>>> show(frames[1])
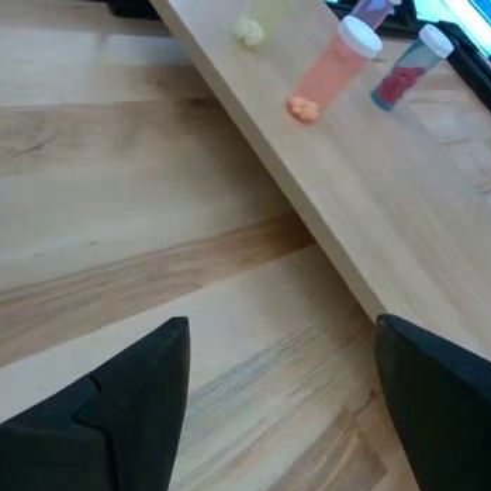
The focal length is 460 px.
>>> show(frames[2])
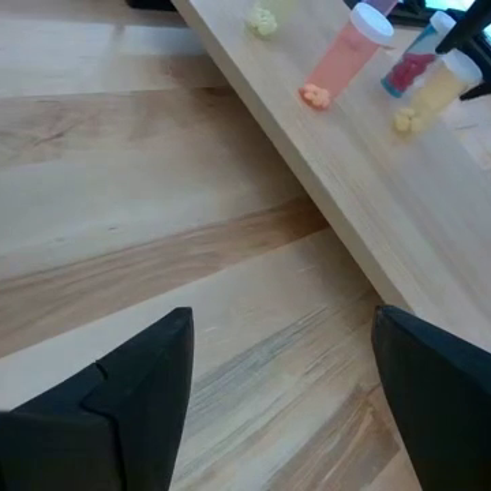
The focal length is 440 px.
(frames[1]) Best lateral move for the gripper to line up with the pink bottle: right.
